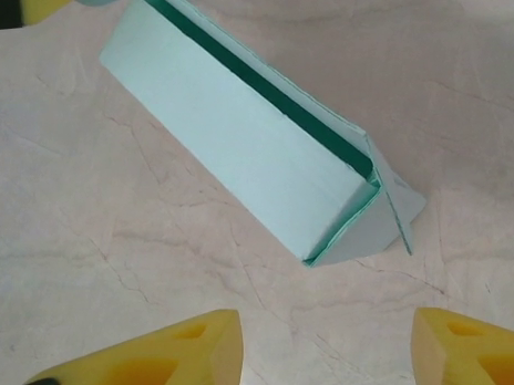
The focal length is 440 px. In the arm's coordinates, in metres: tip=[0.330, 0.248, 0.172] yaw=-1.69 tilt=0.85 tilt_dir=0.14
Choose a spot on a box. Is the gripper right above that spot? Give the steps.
Box: pixel (246, 137)
Going straight down, the gripper lands at: (409, 328)
Error right in the image ~ -0.044 m
Error up in the image ~ 0.070 m
Image right, in the arm's axes = (cos(yaw), sin(yaw)) = (cos(-1.69), sin(-1.69)) = (-0.119, -0.993)
Image up, in the arm's axes = (-sin(yaw), cos(yaw)) = (0.993, -0.119)
Move = error right * image right + error up * image up = -0.044 * (-0.119, -0.993) + 0.070 * (0.993, -0.119) = (0.075, 0.035) m
Target = tip + move = (0.330, 0.248) + (0.075, 0.035) = (0.405, 0.283) m
Length of the move = sqrt(0.075**2 + 0.035**2) = 0.083 m
Lined up (within 0.02 m)? 0.083 >= 0.02, so no
